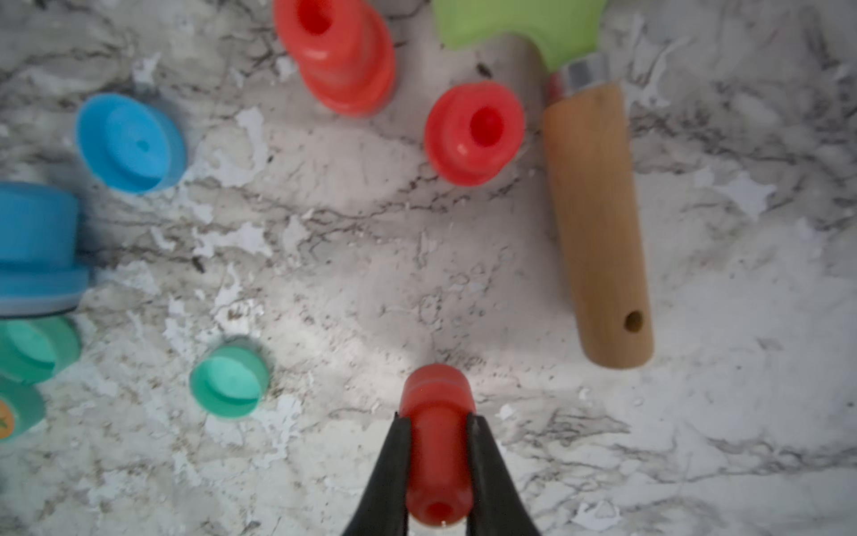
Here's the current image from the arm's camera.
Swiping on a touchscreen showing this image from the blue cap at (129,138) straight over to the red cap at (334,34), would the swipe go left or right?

right

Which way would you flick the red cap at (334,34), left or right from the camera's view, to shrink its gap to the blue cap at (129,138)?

left

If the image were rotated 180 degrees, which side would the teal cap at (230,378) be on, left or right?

right

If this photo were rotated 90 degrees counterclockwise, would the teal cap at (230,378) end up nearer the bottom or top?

bottom

